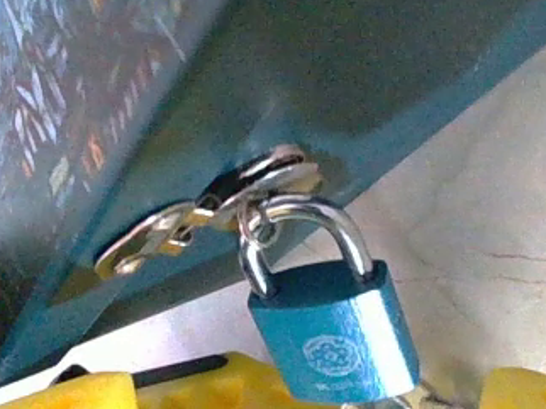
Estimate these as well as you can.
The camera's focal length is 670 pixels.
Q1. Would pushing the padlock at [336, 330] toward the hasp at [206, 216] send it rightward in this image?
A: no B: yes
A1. A

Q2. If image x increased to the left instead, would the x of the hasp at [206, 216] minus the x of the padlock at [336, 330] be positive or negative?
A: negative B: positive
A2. B

